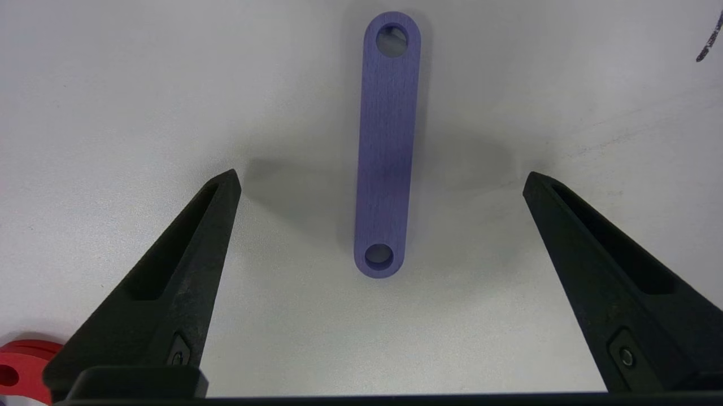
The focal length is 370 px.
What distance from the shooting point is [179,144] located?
0.424 feet

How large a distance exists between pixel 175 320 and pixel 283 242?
0.207 feet

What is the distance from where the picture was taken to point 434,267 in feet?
0.454

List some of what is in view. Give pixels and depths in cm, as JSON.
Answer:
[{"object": "red C-piece", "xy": [17, 373], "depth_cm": 13.9}, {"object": "purple bar", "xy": [386, 146], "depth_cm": 12.0}]

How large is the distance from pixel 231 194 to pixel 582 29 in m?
0.127

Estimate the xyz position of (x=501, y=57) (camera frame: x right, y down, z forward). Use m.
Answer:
(0.049, -0.048, 0.123)

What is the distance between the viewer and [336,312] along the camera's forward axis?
0.143 m

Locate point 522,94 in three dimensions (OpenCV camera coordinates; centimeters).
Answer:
(5.7, -3.6, 12.5)

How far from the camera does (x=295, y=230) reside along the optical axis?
0.445ft

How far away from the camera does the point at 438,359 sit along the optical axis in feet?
0.483

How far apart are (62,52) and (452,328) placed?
17.3 cm

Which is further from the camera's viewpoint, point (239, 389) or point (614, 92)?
point (239, 389)

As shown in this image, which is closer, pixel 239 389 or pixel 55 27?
pixel 55 27

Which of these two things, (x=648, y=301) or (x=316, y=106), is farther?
(x=316, y=106)

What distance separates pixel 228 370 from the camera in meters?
0.149

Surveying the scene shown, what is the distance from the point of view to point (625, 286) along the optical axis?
0.075m

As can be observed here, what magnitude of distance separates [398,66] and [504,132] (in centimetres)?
4.5

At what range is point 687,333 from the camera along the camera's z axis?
0.215 ft
